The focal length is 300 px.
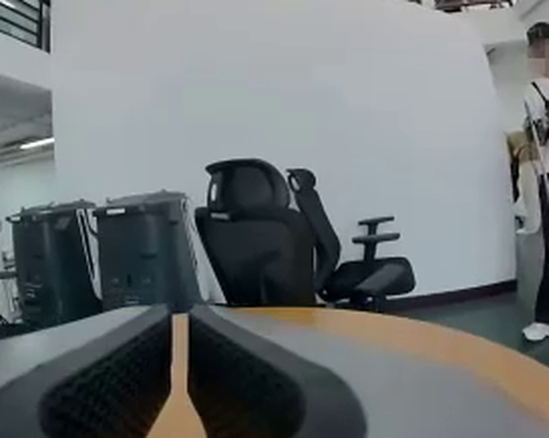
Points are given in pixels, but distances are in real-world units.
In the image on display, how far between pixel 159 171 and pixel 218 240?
167.8 cm

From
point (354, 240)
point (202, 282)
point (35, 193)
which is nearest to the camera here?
point (354, 240)

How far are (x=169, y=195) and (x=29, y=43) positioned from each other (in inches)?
98.85

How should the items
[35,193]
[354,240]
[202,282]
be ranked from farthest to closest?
[35,193] > [202,282] > [354,240]

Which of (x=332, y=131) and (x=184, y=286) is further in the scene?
(x=332, y=131)

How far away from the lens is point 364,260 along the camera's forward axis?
197.0cm

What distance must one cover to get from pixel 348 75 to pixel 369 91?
20.3 cm

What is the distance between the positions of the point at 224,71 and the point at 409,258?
2.131 m

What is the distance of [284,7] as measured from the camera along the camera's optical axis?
2.262 m

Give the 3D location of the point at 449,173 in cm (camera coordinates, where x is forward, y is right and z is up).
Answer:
(239.0, 139.1, 30.4)

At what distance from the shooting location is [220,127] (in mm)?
2440

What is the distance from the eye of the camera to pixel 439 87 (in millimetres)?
2302

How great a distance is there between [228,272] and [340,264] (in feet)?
4.684

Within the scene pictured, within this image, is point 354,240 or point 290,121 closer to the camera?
point 354,240

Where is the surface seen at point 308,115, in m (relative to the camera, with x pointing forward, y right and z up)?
(2.385, 0.296, 0.805)

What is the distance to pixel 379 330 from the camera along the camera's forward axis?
0.741m

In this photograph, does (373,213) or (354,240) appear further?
(373,213)

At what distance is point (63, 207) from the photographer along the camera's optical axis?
2015 millimetres

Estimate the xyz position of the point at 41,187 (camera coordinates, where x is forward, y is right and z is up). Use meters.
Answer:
(5.014, -4.712, 0.468)

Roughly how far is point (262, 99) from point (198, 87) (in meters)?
0.582

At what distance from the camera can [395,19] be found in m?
2.236

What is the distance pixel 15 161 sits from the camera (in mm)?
4965

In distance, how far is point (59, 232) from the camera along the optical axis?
1.931 m
